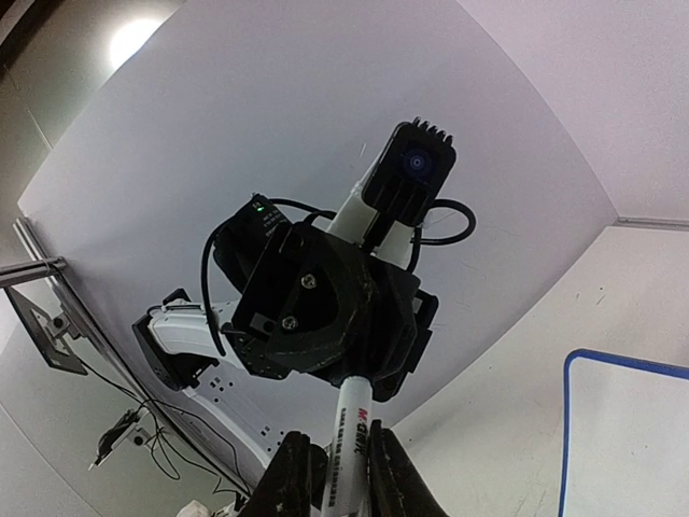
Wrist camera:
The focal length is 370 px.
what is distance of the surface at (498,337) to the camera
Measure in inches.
27.3 in
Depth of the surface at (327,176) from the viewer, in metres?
0.659 m
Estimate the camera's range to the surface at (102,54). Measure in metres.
0.855 m
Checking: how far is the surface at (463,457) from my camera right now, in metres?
0.477 m
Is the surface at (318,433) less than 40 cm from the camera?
no
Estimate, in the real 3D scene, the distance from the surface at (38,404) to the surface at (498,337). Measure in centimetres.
145.6 cm
